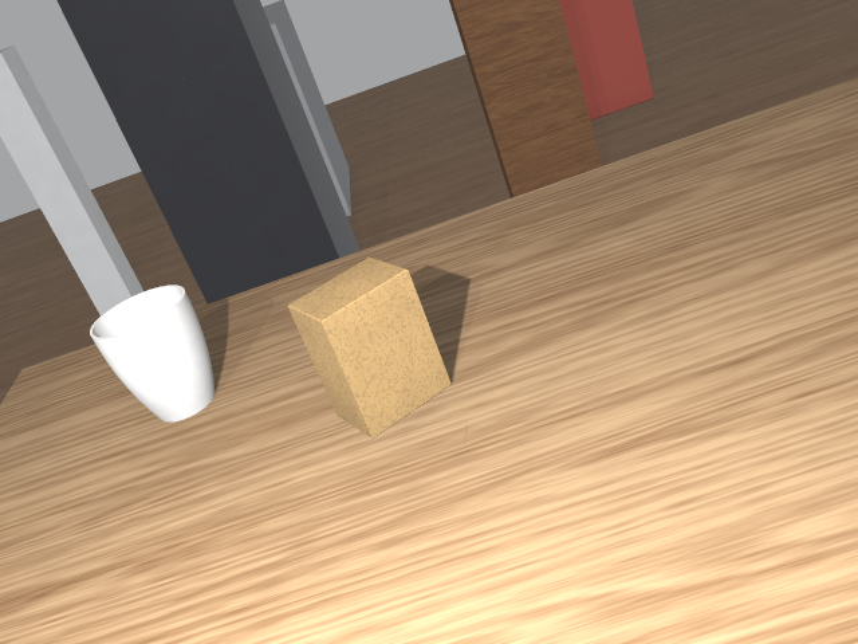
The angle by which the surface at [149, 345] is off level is 87°.
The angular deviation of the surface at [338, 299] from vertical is 90°.
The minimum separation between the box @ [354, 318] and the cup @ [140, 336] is 4.7 inches.
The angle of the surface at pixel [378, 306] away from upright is 0°.
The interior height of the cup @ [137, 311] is 3.0 inches.
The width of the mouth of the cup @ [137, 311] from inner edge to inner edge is 2.8 inches.
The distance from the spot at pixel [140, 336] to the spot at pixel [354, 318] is 7.2 inches.
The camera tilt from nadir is 64°.
